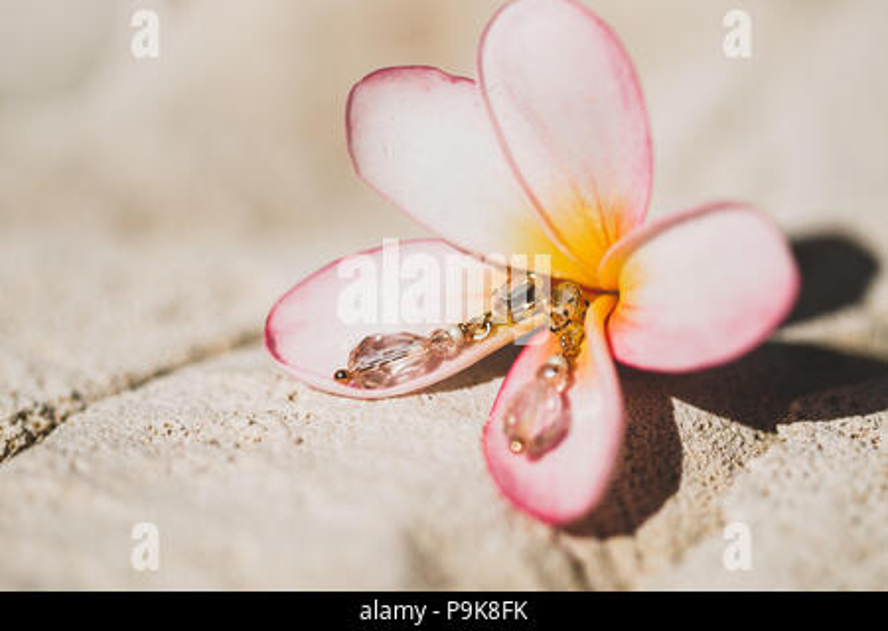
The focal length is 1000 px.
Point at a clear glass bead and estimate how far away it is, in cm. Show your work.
Pixel: (391, 359)
Edge pixels: (348, 369), (439, 355)
Span in the image = sqrt((439 - 348)**2 + (369 - 355)**2) = 92 px
Physical span ~ 1.2 cm
Depth = focal length * physical span / span in the image = 1000 * 1.2 / 92 = 13.0 cm
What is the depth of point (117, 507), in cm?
11.8
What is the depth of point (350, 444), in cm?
12.7
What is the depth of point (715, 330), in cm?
11.3
